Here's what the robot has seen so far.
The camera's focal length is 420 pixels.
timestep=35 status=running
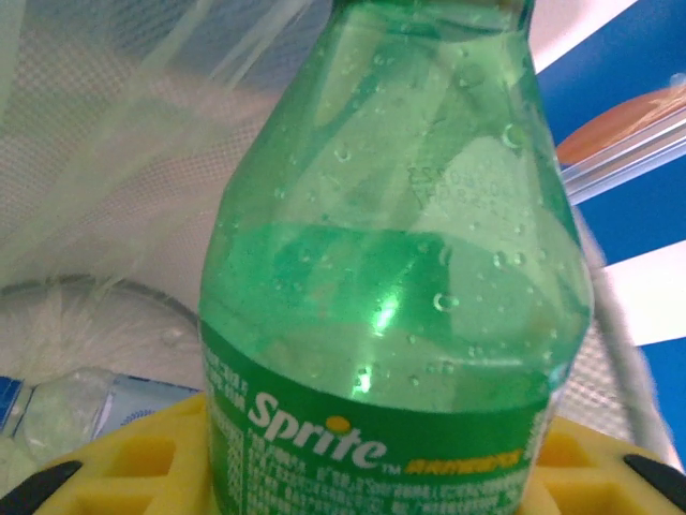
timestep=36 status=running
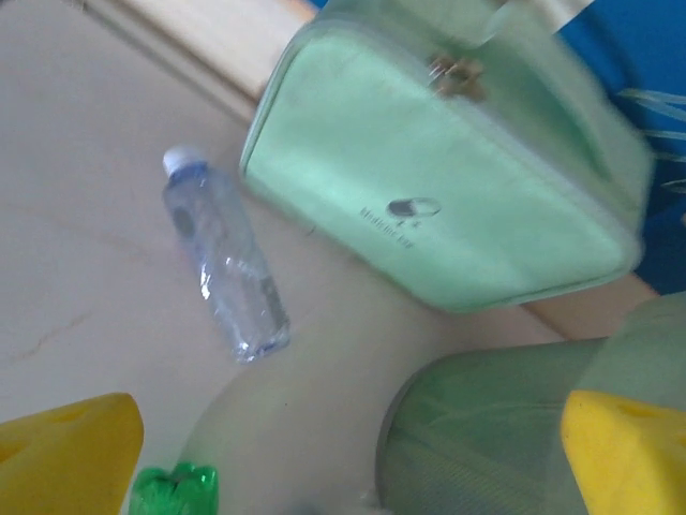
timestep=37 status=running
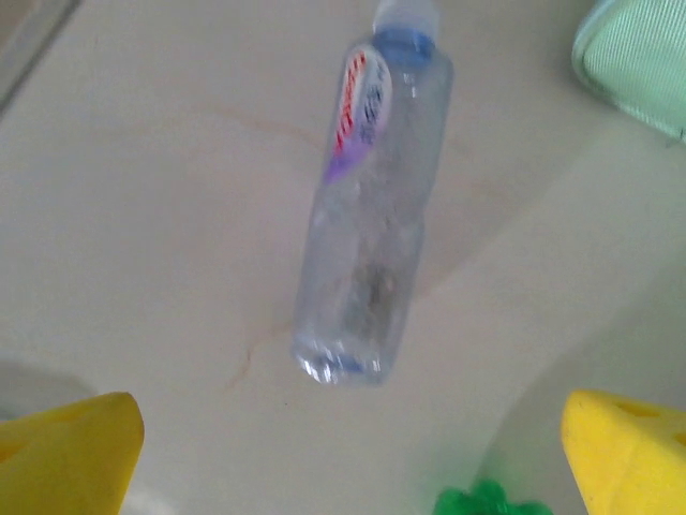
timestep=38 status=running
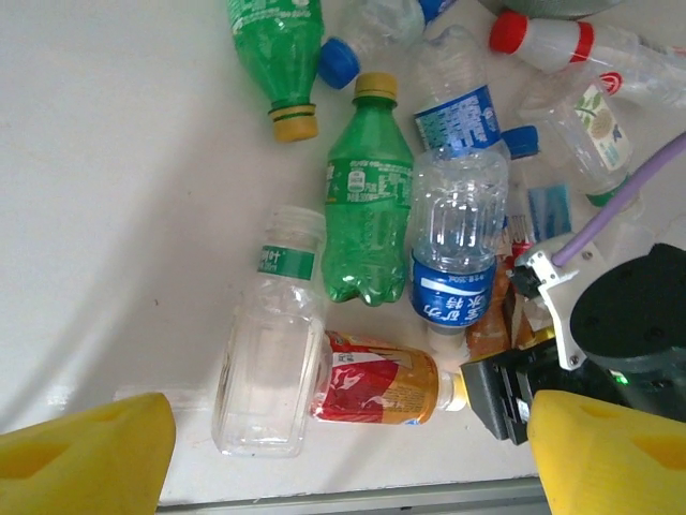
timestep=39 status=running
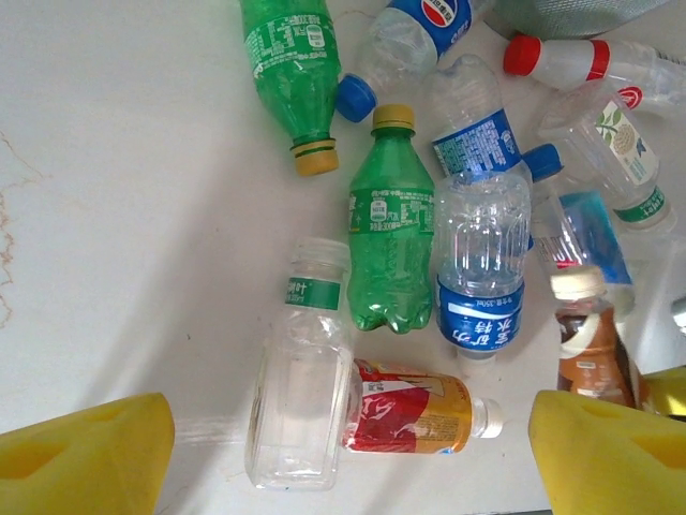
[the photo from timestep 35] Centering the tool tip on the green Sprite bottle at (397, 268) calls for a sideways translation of 0.5 centimetres to the right.
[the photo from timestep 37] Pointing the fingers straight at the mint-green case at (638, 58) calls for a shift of 14.1 centimetres to the right and 7.1 centimetres up.
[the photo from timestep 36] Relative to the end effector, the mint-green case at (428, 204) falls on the right.
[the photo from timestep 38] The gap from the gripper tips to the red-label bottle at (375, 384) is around 20.3 centimetres.
